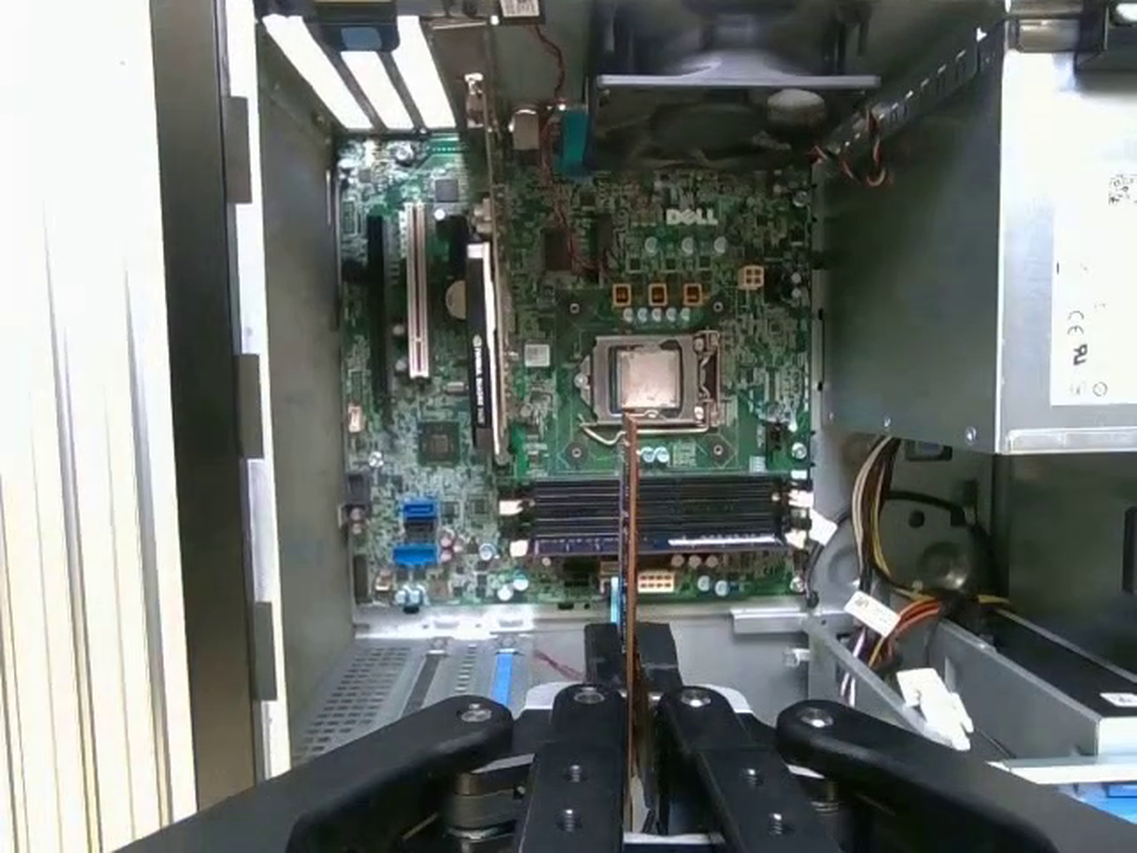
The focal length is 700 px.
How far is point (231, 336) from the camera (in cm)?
21.0
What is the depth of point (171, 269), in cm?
20.5
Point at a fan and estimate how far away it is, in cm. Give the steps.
Location: (716, 84)
Endpoints: (592, 84), (878, 84)
Size in pixels = 878 - 592 = 286 px
Actual size ≈ 9.1 cm
Distance from the camera = focal length · actual size / size in pixels = 700 · 9.1 / 286 = 22.3 cm
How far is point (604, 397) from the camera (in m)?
0.365
